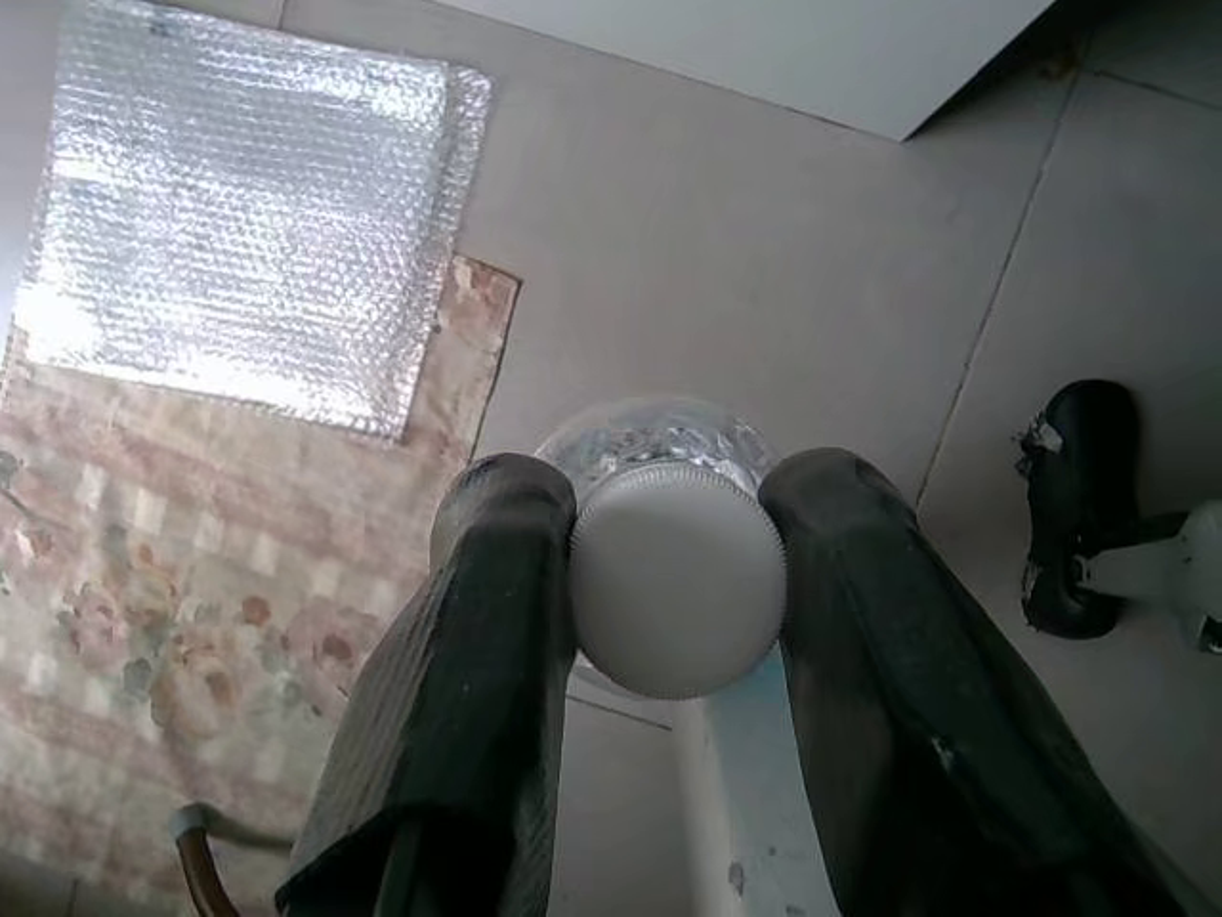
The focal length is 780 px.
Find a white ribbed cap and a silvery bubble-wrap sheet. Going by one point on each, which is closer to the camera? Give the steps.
White ribbed cap: at (678, 583), depth ≈ 8.7 cm
Silvery bubble-wrap sheet: at (251, 213), depth ≈ 59.1 cm
Comparison: 8.7 < 59.1
Answer: white ribbed cap
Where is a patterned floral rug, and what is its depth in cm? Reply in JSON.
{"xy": [174, 652], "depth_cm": 67.7}
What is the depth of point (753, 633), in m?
0.09
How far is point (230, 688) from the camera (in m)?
0.68
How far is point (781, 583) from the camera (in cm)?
8.6
